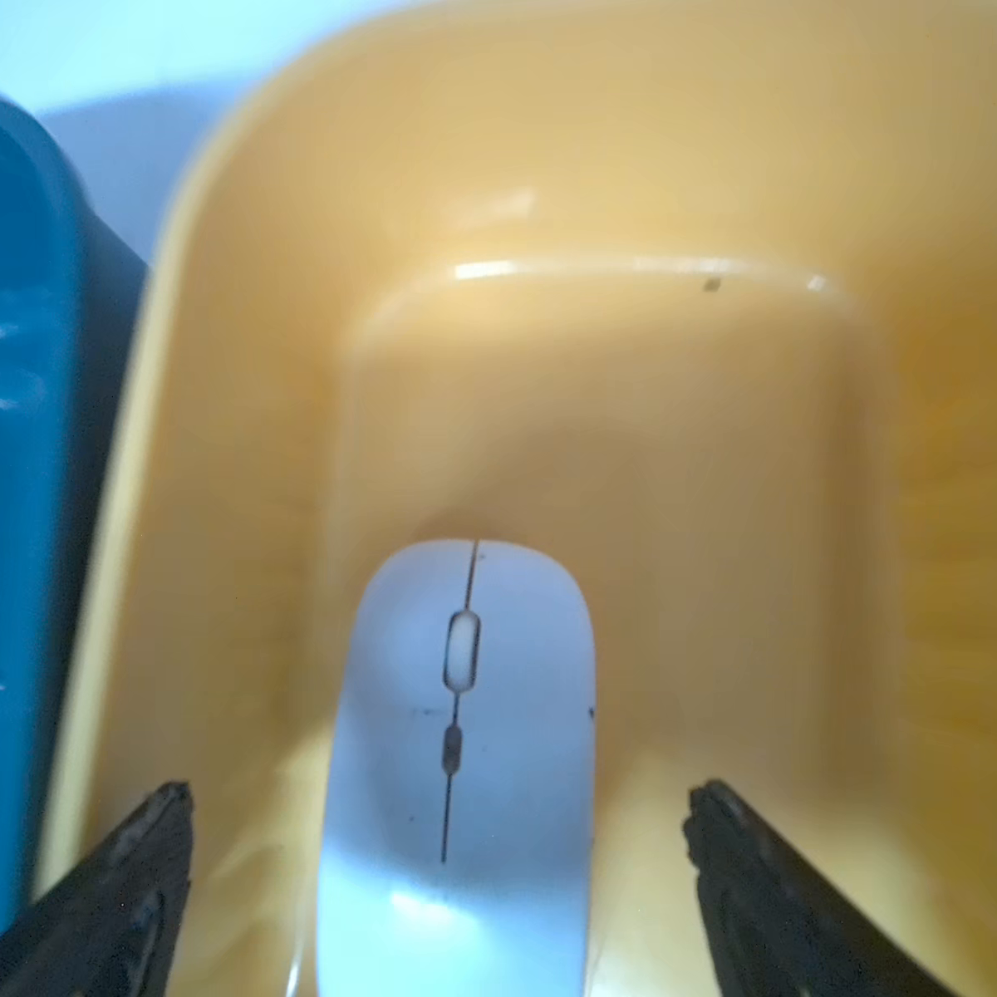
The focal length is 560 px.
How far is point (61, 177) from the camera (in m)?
0.105
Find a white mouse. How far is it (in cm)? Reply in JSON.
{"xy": [455, 849], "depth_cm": 11.0}
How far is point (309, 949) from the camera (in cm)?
13.3
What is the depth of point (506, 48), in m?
0.099
